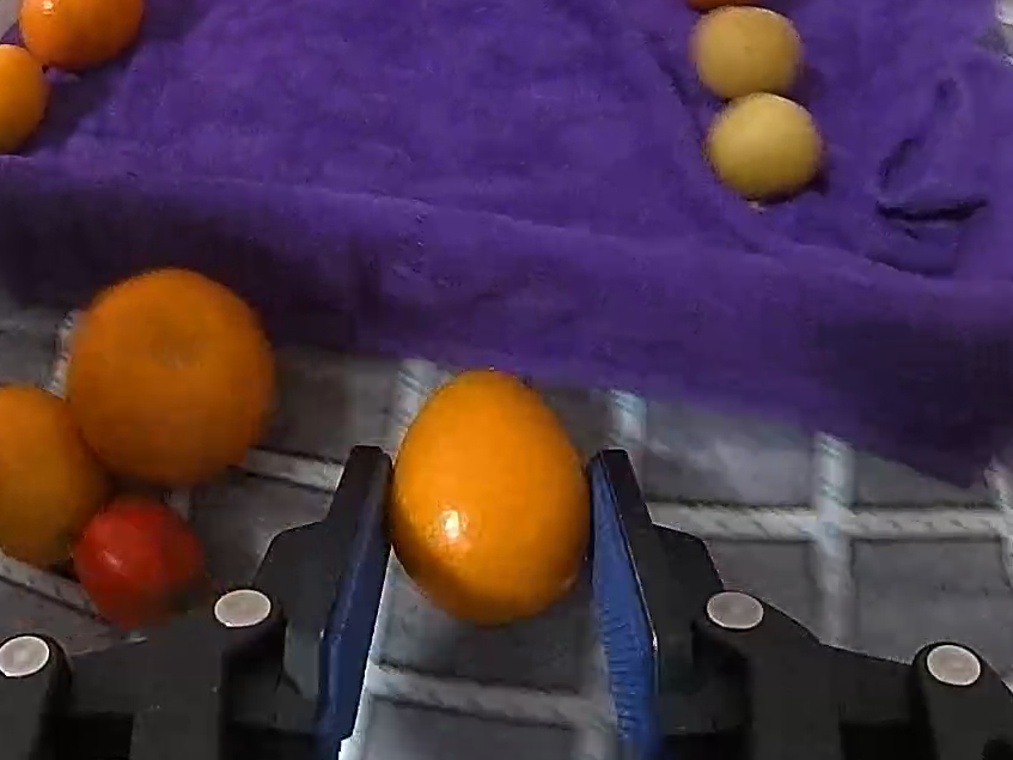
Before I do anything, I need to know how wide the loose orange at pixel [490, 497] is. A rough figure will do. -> 3 centimetres
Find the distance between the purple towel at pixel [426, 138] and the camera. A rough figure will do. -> 18 centimetres
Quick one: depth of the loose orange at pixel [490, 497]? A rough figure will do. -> 10 centimetres
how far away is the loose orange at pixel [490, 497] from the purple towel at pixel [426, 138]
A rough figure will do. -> 11 centimetres
